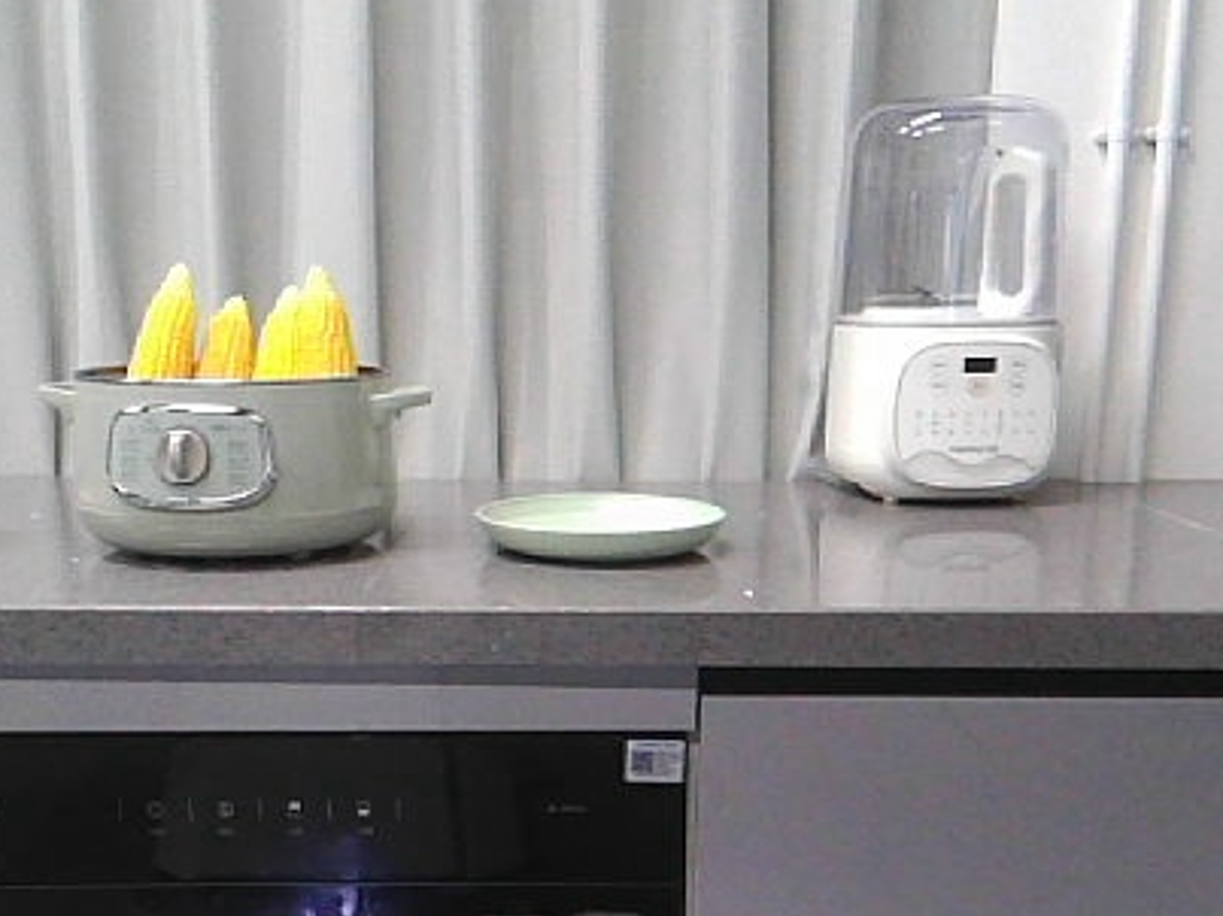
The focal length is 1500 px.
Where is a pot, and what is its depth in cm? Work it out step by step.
Position in the image: (195, 465)
Edges: (64, 461), (392, 465)
Apparent size = sqrt((392 - 64)^2 + (465 - 461)^2) = 328 px
Real size: about 24.0 cm
Distance = focal length * real size / apparent size = 1500 * 24.0 / 328 = 109.8 cm
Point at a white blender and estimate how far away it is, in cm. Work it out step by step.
Position in the image: (945, 329)
Edges: (939, 500), (950, 102)
Apparent size = sqrt((950 - 939)^2 + (500 - 102)^2) = 398 px
Real size: about 35.9 cm
Distance = focal length * real size / apparent size = 1500 * 35.9 / 398 = 135.3 cm
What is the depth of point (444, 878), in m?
1.034
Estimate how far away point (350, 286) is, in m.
1.522
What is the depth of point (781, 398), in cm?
157.1
